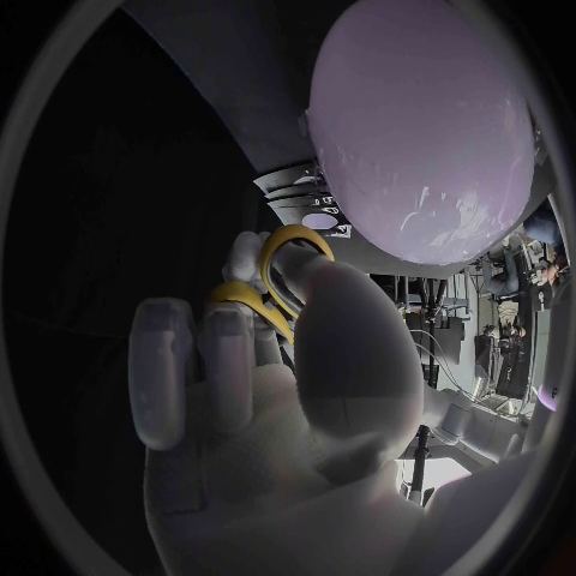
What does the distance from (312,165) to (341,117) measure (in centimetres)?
17.8

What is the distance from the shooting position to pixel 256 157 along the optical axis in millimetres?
230

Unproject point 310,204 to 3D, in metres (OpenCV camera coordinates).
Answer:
(0.053, -0.132, 0.304)

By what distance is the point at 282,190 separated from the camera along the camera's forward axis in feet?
0.91

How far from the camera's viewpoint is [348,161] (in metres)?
0.08

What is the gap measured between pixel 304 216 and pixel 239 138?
0.626ft

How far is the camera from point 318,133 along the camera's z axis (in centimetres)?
8.4

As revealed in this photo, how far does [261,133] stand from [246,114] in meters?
0.03

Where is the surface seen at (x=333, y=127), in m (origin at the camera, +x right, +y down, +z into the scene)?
(0.028, -0.073, 0.073)

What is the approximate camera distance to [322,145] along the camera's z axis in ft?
0.28

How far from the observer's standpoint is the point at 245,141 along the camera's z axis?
0.20 meters

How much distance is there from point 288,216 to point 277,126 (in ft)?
0.58

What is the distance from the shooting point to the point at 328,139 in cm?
7.9

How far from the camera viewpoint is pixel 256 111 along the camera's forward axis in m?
0.16

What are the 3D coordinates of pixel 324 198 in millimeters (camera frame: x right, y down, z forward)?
(78, -134, 282)

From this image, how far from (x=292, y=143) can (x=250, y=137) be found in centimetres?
6.2

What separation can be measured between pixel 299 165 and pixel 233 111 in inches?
4.71

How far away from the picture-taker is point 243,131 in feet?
0.61
